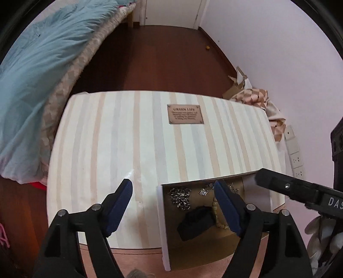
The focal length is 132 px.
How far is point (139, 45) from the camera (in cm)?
107.6
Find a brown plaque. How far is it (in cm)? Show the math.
Location: (185, 114)
Endpoints: (167, 114), (202, 113)
Apparent span = sqrt((202 - 167)^2 + (114 - 113)^2) = 35 px
True span ≈ 7.5 cm
Depth = focal length * true span / apparent span = 132 * 7.5 / 35 = 28.3 cm
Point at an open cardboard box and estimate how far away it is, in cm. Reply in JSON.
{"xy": [163, 224], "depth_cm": 13.1}
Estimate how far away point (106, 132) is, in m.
0.230
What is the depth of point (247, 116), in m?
0.306
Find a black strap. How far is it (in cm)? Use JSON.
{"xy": [196, 220], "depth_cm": 15.6}
